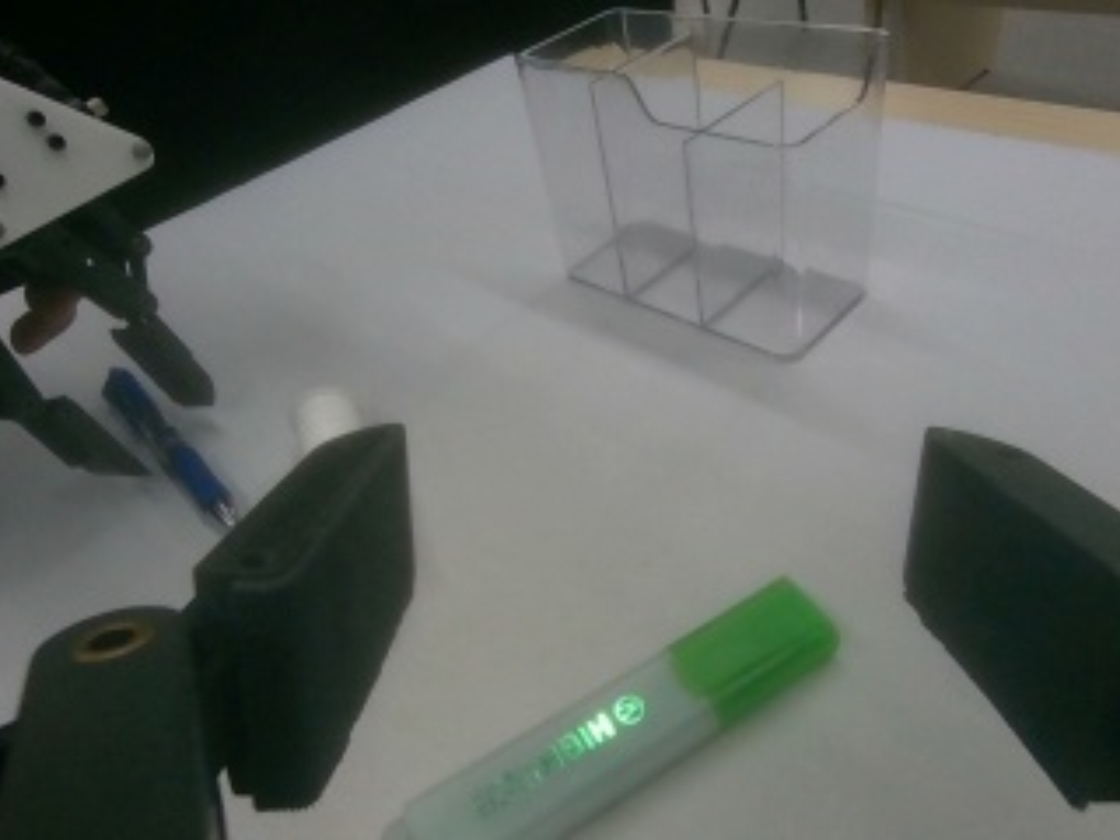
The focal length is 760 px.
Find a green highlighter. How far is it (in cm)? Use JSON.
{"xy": [582, 761], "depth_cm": 17.8}
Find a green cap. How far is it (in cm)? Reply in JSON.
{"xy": [768, 638], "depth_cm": 19.4}
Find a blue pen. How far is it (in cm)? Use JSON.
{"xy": [124, 393], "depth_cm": 33.6}
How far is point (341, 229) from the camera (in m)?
0.442
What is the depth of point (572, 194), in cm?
32.0
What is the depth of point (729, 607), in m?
0.204
